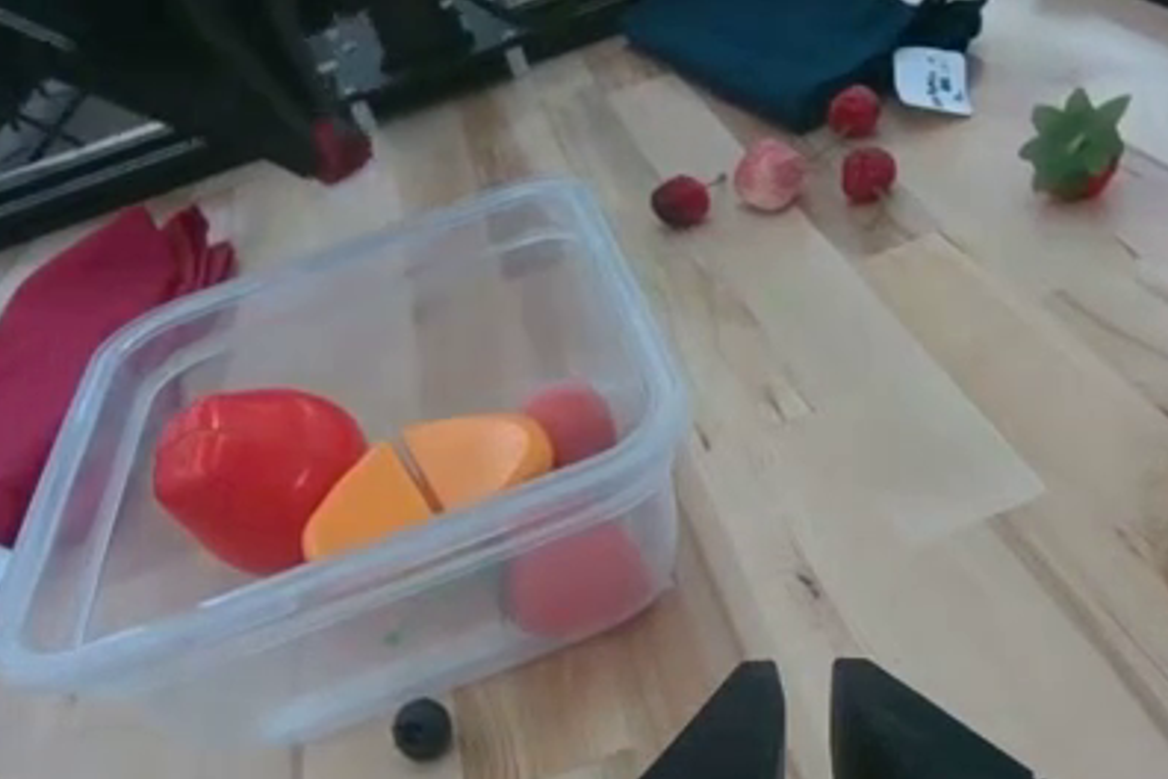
true width of the red pepper @ (261,447) = 5.1 cm
farther object (the red pepper @ (261,447) | the strawberry @ (1075,151)) = the strawberry
camera range to the small dark ball = 24.8 cm
